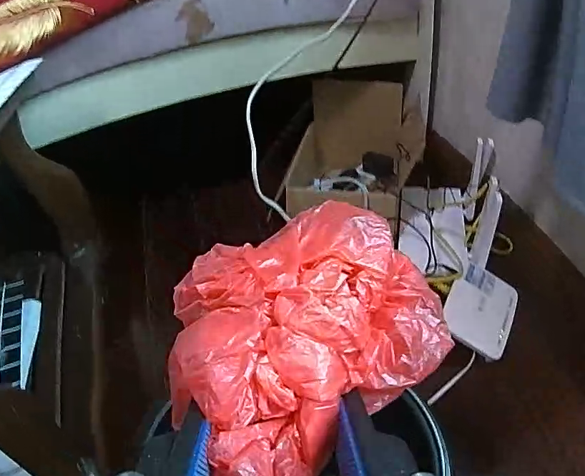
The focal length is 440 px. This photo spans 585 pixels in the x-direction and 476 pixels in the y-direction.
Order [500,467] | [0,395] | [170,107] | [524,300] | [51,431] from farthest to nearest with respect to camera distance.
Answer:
[170,107] → [524,300] → [500,467] → [51,431] → [0,395]

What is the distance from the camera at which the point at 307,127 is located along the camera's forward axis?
3.269 ft

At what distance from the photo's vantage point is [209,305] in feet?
0.40

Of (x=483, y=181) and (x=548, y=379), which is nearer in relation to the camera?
(x=548, y=379)

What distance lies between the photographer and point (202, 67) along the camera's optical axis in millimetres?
724

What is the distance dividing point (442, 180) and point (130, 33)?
68.0 cm

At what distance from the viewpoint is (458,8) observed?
2.374ft

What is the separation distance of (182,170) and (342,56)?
1.582 ft

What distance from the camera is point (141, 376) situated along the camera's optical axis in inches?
24.62

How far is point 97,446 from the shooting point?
449 millimetres

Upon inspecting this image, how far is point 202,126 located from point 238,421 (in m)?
0.97

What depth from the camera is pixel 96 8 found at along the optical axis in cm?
57.8

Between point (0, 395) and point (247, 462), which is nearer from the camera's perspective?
point (247, 462)

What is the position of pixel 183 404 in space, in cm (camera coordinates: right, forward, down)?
(-2.8, 10.5, 4.3)

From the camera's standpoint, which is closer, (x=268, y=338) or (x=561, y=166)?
(x=268, y=338)

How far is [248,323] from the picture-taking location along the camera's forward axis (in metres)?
0.11

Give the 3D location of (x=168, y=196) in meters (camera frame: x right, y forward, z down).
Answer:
(-0.283, 0.980, -0.099)

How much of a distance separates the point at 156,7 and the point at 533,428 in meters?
0.85

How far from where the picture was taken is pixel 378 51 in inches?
32.07

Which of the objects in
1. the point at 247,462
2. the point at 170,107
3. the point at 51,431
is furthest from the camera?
the point at 170,107

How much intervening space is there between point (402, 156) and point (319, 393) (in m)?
0.74

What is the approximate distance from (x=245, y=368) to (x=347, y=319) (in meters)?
0.03

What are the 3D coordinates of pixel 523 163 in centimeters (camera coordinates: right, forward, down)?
(41.0, 69.7, -14.1)
